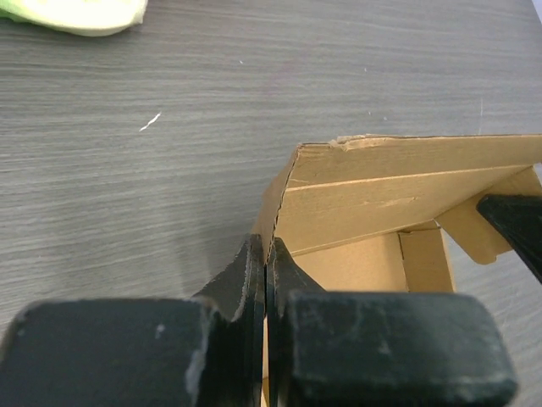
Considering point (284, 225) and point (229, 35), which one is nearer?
point (284, 225)

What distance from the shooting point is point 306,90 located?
350mm

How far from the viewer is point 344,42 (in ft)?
1.28

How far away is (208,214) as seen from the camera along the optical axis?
27.7 cm

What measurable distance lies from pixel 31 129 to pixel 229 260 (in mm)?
179

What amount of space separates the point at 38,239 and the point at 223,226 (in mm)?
133

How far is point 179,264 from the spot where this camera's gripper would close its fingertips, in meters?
0.13

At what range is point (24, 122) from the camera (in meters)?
0.24

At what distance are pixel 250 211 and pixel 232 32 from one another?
187 millimetres

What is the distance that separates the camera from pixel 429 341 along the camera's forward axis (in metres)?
0.03

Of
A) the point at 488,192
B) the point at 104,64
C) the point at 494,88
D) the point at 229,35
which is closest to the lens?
the point at 488,192

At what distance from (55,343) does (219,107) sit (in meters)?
0.30

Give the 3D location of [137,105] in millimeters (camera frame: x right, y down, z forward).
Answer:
(-114, -84, 280)

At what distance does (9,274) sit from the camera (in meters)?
0.22

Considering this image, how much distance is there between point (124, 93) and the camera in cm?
27.9

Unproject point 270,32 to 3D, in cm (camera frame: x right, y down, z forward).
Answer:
(-0.1, -18.4, 35.3)

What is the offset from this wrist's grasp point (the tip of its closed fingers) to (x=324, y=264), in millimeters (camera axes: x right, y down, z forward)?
(49, 33, 139)

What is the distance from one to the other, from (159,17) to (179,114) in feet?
0.33

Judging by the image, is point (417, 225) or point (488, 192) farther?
point (417, 225)

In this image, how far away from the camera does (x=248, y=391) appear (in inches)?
2.89

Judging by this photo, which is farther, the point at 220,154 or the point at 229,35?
the point at 229,35

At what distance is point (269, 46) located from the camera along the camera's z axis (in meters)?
0.35

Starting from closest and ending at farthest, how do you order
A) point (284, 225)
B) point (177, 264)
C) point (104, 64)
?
point (284, 225)
point (177, 264)
point (104, 64)

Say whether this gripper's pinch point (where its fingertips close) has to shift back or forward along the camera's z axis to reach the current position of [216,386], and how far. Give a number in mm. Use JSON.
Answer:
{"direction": "back", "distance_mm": 102}

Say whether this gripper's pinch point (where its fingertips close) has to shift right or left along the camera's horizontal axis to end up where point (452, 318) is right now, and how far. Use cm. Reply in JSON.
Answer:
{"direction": "right", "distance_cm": 2.2}

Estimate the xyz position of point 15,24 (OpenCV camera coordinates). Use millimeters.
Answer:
(-203, -143, 261)

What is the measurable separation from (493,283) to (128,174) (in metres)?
0.40
